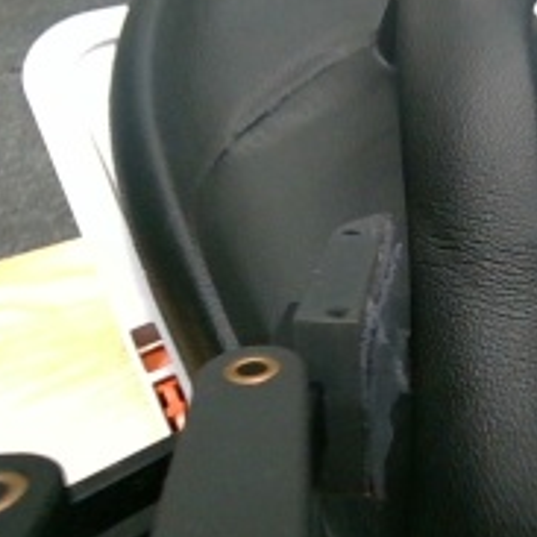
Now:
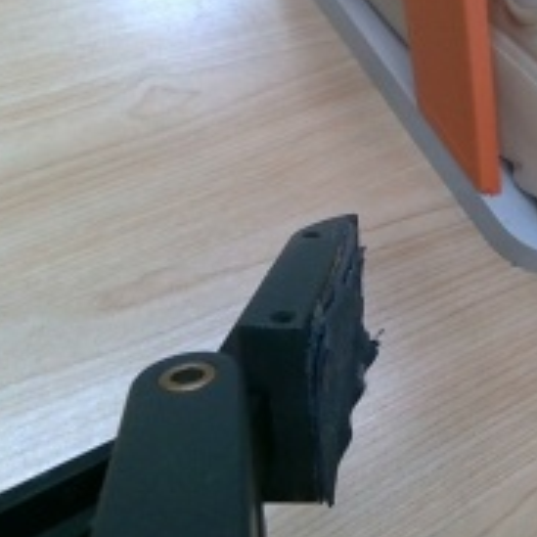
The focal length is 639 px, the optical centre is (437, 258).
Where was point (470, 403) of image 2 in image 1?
out of view
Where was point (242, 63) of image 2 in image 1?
out of view
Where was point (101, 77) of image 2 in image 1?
out of view
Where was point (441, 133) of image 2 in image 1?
out of view
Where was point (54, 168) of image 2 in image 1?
out of view
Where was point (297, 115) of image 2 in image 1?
out of view
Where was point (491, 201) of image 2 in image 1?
out of view
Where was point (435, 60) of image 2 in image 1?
out of view
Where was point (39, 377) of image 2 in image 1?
out of view
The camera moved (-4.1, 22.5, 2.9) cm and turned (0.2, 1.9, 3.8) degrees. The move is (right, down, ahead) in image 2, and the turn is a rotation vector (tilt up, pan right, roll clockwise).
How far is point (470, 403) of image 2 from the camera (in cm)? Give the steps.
Same point in image 1: out of view, so can't triangulate
Estimated depth ≈ 17.7 cm
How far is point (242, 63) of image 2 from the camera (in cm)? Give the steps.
Same point in image 1: out of view, so can't triangulate
Estimated depth ≈ 21.2 cm
